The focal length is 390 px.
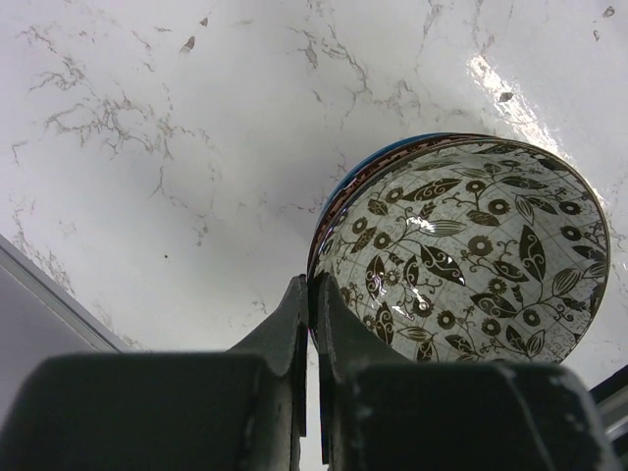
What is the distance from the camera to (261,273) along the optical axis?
24.2 centimetres

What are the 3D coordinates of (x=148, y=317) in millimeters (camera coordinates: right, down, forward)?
(-113, 53, 253)

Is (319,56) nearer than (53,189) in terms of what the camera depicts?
Yes

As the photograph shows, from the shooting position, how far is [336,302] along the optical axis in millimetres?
112

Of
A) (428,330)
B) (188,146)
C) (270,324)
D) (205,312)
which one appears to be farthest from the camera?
(205,312)

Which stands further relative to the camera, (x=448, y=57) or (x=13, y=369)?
(x=13, y=369)

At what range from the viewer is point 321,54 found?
8.23 inches

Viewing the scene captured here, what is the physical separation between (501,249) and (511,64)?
0.332 feet

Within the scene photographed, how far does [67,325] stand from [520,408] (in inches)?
12.06

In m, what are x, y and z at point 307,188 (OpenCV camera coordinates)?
(-0.007, -0.028, 0.227)

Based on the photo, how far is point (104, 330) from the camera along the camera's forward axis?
0.847ft

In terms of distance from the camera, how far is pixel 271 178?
8.94 inches

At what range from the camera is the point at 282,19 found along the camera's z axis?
0.675 ft

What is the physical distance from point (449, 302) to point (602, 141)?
12.6 cm

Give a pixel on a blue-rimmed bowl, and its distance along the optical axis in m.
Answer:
(353,182), 0.156 m

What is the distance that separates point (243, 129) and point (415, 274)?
12.7cm

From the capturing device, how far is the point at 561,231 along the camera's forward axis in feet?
0.559

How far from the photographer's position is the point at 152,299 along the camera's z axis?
0.250m

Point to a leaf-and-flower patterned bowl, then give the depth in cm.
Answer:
(471, 255), 20.1 cm
